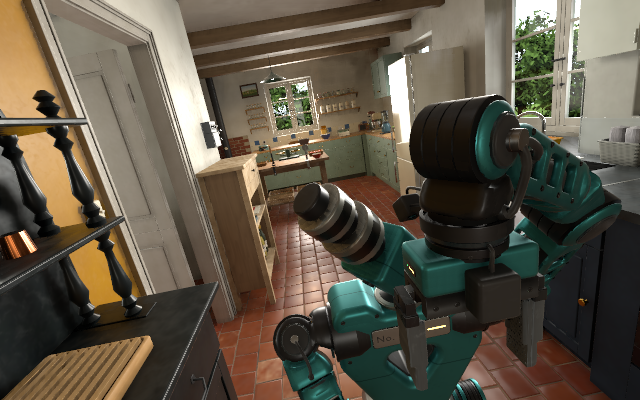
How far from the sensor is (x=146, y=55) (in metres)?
1.76

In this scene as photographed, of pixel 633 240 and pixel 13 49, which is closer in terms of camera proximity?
pixel 13 49

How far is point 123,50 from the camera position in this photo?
8.030 ft

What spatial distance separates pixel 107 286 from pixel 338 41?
432.9 cm

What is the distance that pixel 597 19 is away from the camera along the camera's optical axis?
1.49 meters

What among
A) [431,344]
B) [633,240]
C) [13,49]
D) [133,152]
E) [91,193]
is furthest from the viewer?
[133,152]

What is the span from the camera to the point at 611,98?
1.62 meters

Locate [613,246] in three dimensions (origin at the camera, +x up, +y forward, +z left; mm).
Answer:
(-184, 1160, -1163)

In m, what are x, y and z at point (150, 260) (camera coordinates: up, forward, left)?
(-0.432, 2.090, 1.211)

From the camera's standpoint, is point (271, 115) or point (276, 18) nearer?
point (276, 18)

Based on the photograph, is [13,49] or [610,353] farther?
[610,353]

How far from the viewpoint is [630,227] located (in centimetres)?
108.4

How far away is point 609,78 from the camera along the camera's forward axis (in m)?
1.61

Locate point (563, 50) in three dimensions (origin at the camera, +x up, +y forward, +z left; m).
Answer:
(1.174, 2.299, -1.913)

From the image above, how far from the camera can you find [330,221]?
0.42 meters

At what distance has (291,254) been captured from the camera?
3.24m

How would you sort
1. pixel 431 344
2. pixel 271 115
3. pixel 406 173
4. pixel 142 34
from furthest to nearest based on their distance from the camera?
pixel 271 115 → pixel 406 173 → pixel 142 34 → pixel 431 344

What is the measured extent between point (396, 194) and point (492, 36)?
238.8cm

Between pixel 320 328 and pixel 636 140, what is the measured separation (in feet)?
6.12

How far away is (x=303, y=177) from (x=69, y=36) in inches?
163.04

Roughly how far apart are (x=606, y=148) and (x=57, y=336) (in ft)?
8.06

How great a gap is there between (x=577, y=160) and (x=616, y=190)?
4.517 feet

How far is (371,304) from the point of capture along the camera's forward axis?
22.47 inches
